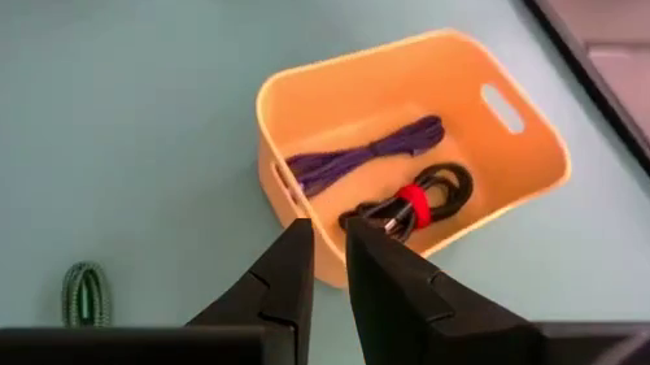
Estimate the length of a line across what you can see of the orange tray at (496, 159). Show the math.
Actual span ≈ 15.2 cm
Edge pixels: (356, 52), (450, 240)
Span in pixels = √((450 - 356)² + (240 - 52)²) = 210 px
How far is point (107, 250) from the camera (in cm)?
24.8
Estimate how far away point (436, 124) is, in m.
0.35
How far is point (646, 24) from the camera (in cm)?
191.2
